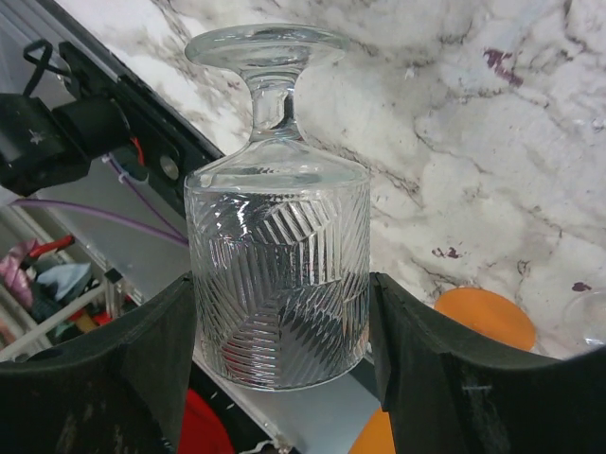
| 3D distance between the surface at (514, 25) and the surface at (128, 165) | 46.3 centimeters |
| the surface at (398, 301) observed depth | 10.7 centimeters |
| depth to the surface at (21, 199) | 36.6 centimeters |
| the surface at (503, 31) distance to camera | 18.3 centimeters |
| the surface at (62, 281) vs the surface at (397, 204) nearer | the surface at (397, 204) |
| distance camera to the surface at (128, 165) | 49.4 centimeters |
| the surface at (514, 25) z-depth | 17.9 centimeters |
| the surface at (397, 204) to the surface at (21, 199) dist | 36.3 centimeters |
